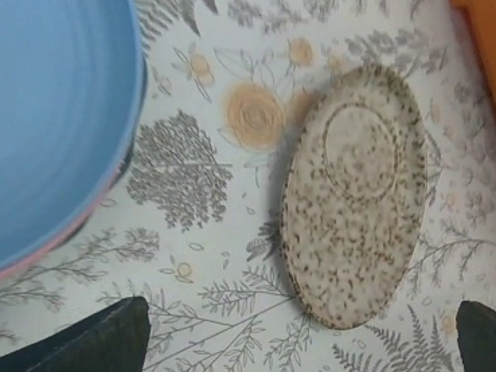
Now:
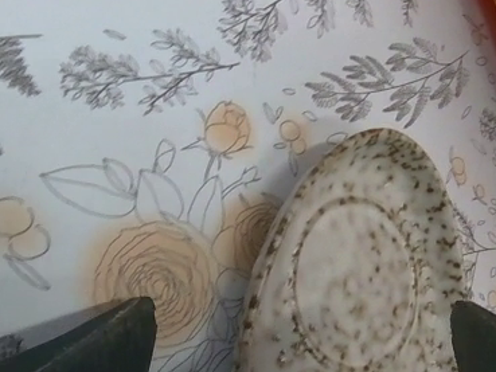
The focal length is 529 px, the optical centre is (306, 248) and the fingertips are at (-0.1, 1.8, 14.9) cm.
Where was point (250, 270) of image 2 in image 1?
[301, 124]
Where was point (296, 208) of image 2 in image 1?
[330, 92]
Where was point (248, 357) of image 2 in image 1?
[296, 160]
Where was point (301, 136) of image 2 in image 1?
[339, 66]
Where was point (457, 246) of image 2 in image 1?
[425, 150]
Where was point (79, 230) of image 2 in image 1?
[226, 79]
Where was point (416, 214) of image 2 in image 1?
[401, 125]
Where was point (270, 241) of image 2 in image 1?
[313, 111]
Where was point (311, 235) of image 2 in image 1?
[337, 117]
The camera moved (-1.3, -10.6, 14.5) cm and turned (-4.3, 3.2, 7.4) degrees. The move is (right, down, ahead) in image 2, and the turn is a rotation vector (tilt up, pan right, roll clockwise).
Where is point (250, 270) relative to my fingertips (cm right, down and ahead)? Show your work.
In image 1: (301, 124)
Lens distortion: small
Corrected for the turn = (301, 124) rotated by (4.3, -3.2, -7.4) degrees = (252, 85)
Disparity in y = 85 - 270 = -185 px
Pixels from centre = 85 - 248 = -163 px
Depth = (focal length * move down - pixels from centre * move ahead) / disparity = (529 * (-10.6) - (-163) * 14.5) / (-185) = (-5607.4 - (-2363.5)) / (-185) = -3243.9 / (-185) = 17.5 cm
Right of the camera = (x - centre x) * depth / focal length = (250 - 306) * 17.5 / 529 = -1.9 cm
Down from the camera = (y - centre y) * depth / focal length = (270 - 248) * 17.5 / 529 = 0.7 cm
Offset = (right, down, depth) - fingertips = (-1.9, 0.7, 17.5) - (-0.1, 1.8, 14.9) = (-1.8, -1.1, 2.6) cm
Between the fingers? no
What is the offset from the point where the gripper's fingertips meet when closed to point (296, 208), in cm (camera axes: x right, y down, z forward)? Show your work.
In image 1: (330, 92)
Lens distortion: small
Corrected for the turn = (330, 92) rotated by (4.3, -3.2, -7.4) degrees = (277, 48)
Disparity in y = 48 - 208 = -160 px
Pixels from centre = 48 - 248 = -200 px
Depth = (focal length * move down - pixels from centre * move ahead) / disparity = (529 * (-10.6) - (-200) * 14.5) / (-160) = (-5607.4 - (-2900)) / (-160) = -2707.4 / (-160) = 16.9 cm
Right of the camera = (x - centre x) * depth / focal length = (296 - 306) * 16.9 / 529 = -0.3 cm
Down from the camera = (y - centre y) * depth / focal length = (208 - 248) * 16.9 / 529 = -1.3 cm
Offset = (right, down, depth) - fingertips = (-0.3, -1.3, 16.9) - (-0.1, 1.8, 14.9) = (-0.2, -3.1, 2.0) cm
Between the fingers? no
